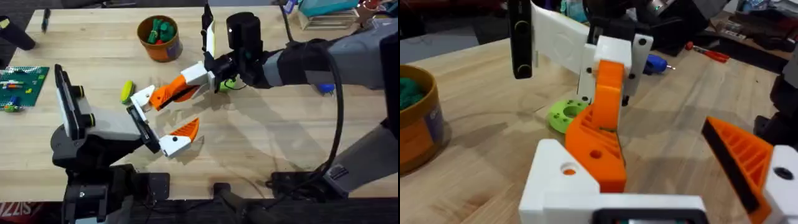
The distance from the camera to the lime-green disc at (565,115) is 435 mm.
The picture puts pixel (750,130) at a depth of 505 mm.
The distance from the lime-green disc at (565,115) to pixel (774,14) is 1358 mm.
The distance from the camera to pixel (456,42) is 1204 mm.
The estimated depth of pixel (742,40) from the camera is 1157 mm.
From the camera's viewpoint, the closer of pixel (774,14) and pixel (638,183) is pixel (638,183).
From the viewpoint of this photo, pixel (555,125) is 399 mm away.
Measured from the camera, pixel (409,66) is 319 mm away.
